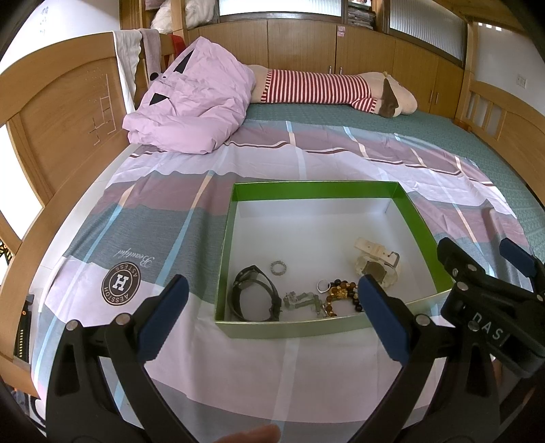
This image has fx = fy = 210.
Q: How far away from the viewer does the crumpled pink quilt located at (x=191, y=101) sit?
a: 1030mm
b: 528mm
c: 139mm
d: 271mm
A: b
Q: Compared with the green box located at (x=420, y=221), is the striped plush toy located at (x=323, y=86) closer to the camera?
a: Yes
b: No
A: b
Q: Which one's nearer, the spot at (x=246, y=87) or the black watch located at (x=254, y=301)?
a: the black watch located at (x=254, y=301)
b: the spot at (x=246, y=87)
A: a
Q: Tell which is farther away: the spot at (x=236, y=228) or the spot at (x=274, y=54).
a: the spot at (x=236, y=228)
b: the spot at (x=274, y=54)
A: b
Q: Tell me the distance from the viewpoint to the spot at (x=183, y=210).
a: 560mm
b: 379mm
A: b
